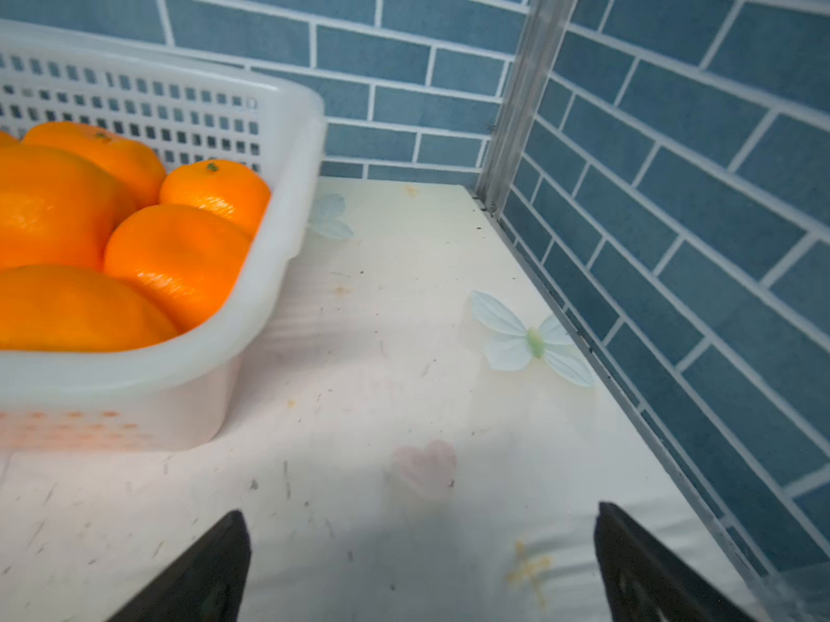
Question: With respect to the TCP, which is closer, the top orange at [219, 186] or the white perforated basket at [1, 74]?
Answer: Of the white perforated basket and the top orange at [219, 186], the fingertips are closer to the top orange.

